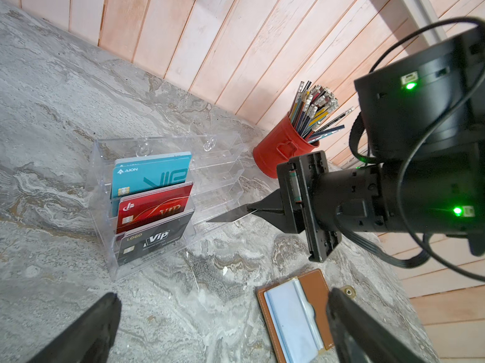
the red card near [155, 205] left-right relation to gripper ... left
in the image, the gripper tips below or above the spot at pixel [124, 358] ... above
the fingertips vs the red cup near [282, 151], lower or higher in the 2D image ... lower
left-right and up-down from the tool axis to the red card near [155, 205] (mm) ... left by 69 and down by 37
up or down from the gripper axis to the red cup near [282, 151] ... down
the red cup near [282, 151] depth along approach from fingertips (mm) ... 366
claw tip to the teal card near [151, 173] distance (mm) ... 153
